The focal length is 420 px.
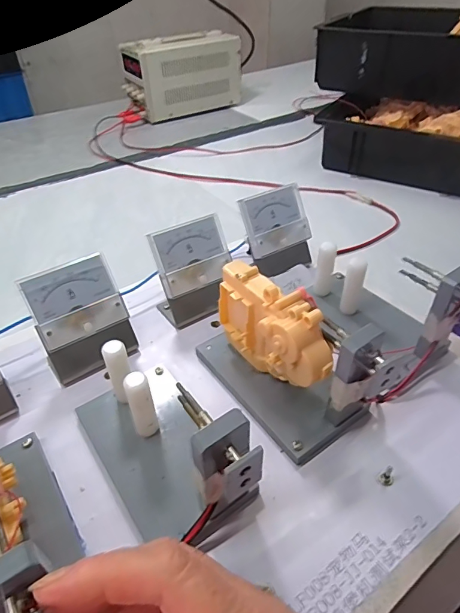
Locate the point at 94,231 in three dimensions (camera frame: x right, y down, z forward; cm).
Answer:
(-20.2, -11.1, 62.3)

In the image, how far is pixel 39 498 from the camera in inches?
9.73

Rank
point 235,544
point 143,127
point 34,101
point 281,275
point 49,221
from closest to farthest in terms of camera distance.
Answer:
point 235,544 → point 281,275 → point 49,221 → point 143,127 → point 34,101

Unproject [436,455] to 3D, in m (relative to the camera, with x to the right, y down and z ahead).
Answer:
(0.133, 0.096, 0.269)

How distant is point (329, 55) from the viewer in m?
0.771

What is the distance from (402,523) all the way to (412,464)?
4.0 cm

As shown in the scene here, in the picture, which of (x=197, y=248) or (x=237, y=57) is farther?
(x=237, y=57)

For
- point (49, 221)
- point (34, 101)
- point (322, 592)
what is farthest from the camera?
point (34, 101)

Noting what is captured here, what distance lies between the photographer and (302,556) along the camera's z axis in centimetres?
22.7

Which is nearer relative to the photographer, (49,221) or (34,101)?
(49,221)

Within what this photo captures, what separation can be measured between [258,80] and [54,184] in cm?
77.9

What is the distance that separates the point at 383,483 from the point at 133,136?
0.866m

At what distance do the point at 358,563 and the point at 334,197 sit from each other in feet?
1.842

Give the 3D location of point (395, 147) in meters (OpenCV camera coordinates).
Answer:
(0.274, -0.265, 0.696)

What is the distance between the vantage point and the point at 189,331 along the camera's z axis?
0.360m

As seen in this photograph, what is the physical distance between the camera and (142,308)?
38.4cm

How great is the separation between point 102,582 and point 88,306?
0.678 ft

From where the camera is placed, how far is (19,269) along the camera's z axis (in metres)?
0.550

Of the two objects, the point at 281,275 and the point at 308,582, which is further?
the point at 281,275

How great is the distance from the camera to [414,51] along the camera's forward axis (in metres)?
0.708

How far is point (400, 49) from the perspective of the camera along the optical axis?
0.714m

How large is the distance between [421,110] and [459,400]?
0.683 meters

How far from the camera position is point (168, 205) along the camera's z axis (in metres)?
0.691
